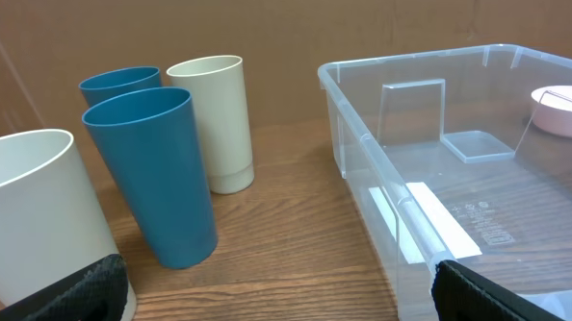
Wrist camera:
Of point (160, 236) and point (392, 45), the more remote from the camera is point (392, 45).
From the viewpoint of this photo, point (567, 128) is 35.4 cm away.
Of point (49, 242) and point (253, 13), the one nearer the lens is point (49, 242).
